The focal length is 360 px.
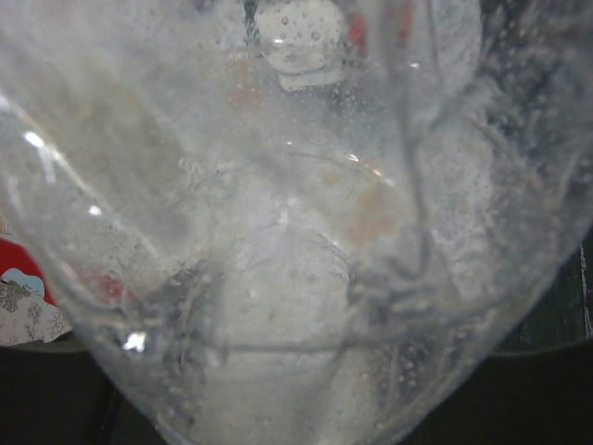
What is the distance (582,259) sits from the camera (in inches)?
12.28

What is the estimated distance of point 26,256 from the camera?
1.095 feet

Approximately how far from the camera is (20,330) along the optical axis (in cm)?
38.1

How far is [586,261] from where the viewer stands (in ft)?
1.021

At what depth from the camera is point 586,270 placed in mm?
311

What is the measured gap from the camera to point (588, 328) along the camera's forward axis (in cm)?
30.6

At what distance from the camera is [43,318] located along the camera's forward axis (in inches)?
14.90

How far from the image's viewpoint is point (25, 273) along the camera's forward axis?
1.087 ft

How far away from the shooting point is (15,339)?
0.383 m
